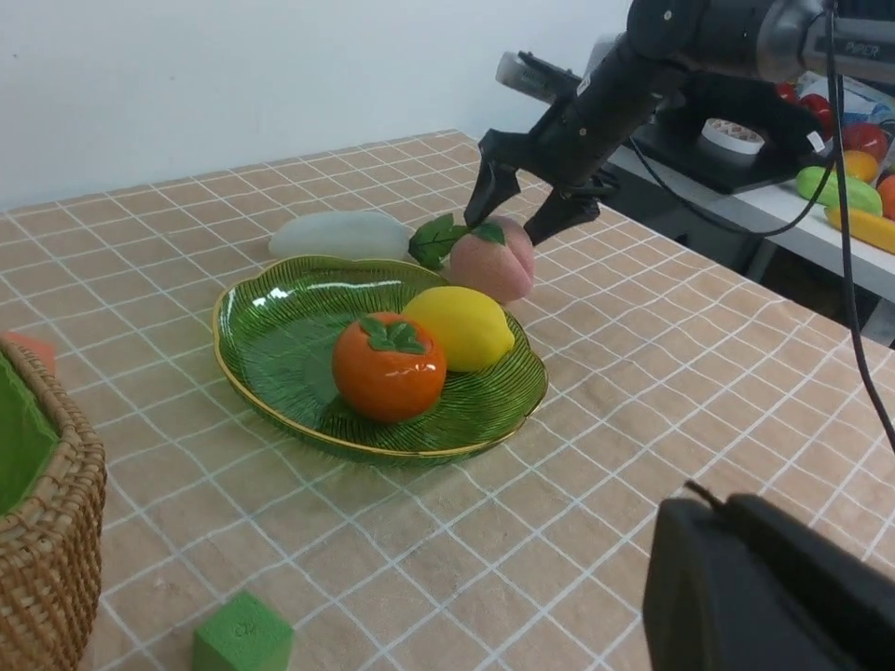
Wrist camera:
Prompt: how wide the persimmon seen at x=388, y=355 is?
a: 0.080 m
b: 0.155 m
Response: a

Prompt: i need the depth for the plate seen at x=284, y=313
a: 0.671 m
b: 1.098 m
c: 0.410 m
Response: a

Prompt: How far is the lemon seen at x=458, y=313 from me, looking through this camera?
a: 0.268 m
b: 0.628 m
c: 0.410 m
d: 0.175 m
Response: b

